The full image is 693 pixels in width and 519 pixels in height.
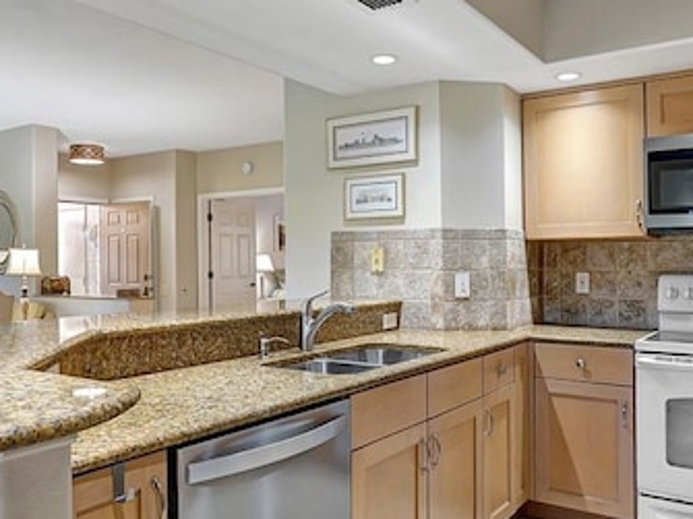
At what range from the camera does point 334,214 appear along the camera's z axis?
11.7ft

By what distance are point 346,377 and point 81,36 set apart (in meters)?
2.96

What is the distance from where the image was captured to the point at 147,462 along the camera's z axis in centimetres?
135

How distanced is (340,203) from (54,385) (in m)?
2.62

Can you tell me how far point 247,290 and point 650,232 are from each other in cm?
568

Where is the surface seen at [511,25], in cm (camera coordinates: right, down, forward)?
(65, -91, 271)

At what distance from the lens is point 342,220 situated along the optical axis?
3.54 meters

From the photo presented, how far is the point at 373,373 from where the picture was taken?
2077 mm

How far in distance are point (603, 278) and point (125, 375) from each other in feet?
8.16

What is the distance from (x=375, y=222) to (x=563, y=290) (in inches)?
43.7

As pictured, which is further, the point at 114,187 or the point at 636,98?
the point at 114,187

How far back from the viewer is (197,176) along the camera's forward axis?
7.65 meters

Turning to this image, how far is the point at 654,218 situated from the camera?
3.00m

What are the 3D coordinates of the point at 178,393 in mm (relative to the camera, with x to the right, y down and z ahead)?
(-446, 362, 1806)

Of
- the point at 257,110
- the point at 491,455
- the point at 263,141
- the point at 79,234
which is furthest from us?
the point at 79,234

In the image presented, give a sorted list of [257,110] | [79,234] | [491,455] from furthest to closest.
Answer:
[79,234] > [257,110] > [491,455]

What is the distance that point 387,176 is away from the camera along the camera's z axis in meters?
3.38

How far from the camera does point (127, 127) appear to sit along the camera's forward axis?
639 cm

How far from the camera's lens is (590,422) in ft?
9.61

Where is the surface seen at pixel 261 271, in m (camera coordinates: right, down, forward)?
(-1.07, 0.17, 8.70)

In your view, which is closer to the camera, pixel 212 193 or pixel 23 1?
pixel 23 1

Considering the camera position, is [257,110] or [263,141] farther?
[263,141]

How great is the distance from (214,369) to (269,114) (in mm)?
4035
